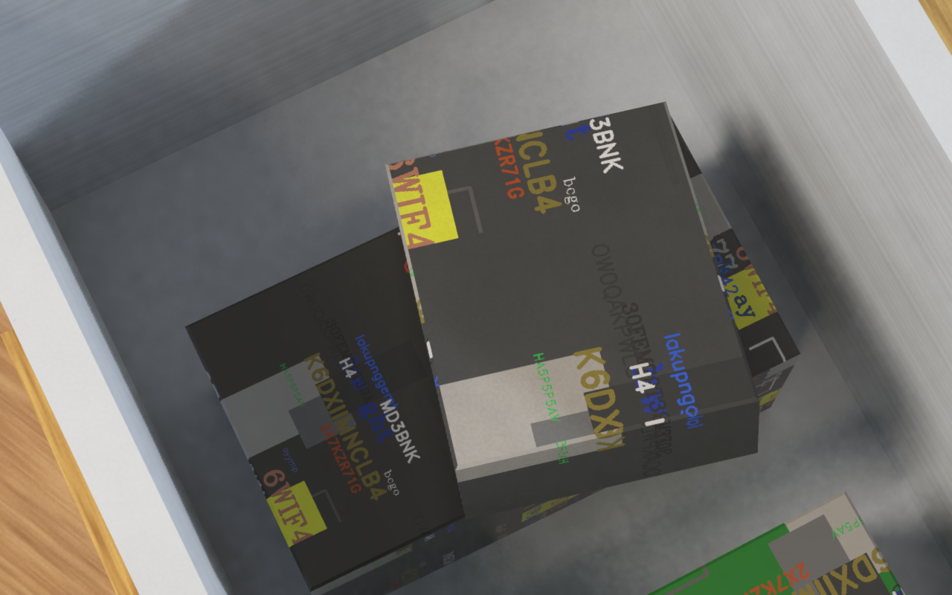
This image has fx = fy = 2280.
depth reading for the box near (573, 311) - 53cm
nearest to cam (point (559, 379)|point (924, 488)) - point (559, 379)
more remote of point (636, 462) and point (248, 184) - point (248, 184)
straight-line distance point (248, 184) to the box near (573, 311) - 15cm
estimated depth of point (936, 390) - 56cm
